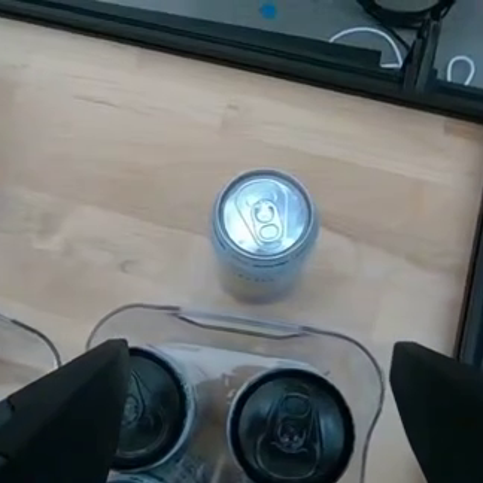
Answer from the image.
How should I move — left/right, up/down — so the gripper aims at the dark cans at (x=289, y=418), in cm? Use a full sentence. -> In the wrist camera view, aligning the jaws with the dark cans at (x=289, y=418) takes a move of 2cm to the right and 8cm down.
How distant is the lone silver can at (x=263, y=231) from the gripper fingertips, in cm? Use a full sentence. -> The straight-line distance between the gripper tips and the lone silver can at (x=263, y=231) is 17cm.
What forward advance puts the fingertips level with the dark cans at (x=289, y=418), in cm? Use a full sentence. -> The forward distance from the fingertips along the gripper's axis to the dark cans at (x=289, y=418) is 8cm.
